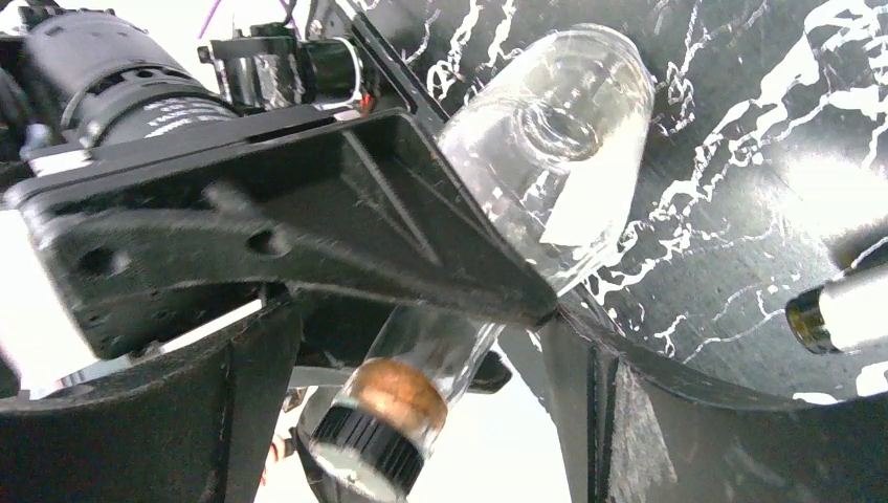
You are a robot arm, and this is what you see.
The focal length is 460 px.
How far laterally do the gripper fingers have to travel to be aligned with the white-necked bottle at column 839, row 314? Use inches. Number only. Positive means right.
+6.5
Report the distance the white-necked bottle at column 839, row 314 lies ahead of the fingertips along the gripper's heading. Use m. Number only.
0.012
